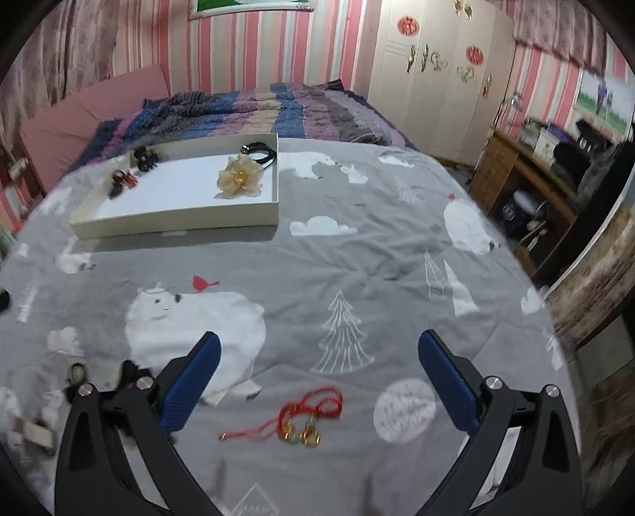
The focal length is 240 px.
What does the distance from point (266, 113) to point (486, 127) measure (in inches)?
95.93

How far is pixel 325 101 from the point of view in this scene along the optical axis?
1.60 m

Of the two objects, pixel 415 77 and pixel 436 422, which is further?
pixel 415 77

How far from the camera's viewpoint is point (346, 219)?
0.32m

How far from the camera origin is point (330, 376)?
183 mm

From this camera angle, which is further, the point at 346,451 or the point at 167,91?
the point at 167,91

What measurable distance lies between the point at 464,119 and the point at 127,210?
290.0 centimetres

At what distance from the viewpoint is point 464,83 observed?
1649 millimetres

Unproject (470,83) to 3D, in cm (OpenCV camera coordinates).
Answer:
(157.8, -183.1, 163.2)

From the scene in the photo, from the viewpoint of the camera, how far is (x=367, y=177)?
39.3 centimetres

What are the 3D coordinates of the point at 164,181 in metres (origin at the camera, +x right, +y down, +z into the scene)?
(-0.266, -0.136, 0.346)

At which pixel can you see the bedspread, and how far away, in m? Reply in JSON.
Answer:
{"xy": [357, 270], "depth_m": 0.261}

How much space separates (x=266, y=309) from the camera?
0.22 meters

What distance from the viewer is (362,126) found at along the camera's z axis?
1212mm

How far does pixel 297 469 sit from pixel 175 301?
187 mm

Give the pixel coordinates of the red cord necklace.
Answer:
[305, 412]

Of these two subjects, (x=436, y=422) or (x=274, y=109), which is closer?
(x=436, y=422)

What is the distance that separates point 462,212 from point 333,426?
1.233 feet

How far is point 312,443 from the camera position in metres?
0.14
